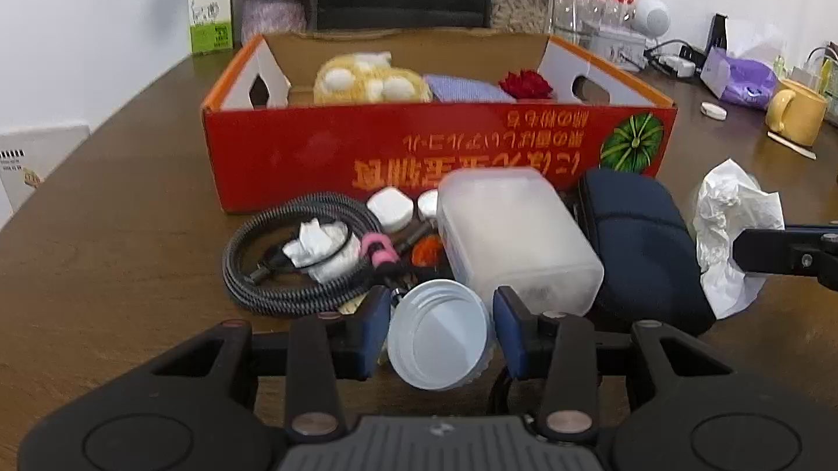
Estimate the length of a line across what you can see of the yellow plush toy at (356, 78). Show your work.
Physical span ~ 9.0 cm
Opposite edges: (315, 80), (422, 77)
Span in the image = sqrt((422 - 315)**2 + (80 - 77)**2) = 107 px
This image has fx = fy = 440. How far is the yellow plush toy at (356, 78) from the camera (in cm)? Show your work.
Distance = focal length * physical span / span in the image = 440 * 9.0 / 107 = 37.0 cm
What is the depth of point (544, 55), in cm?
48.7
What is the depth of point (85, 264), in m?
0.199
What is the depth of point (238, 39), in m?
0.651
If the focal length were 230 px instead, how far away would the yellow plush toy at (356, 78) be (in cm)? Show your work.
Distance = focal length * physical span / span in the image = 230 * 9.0 / 107 = 19.3 cm
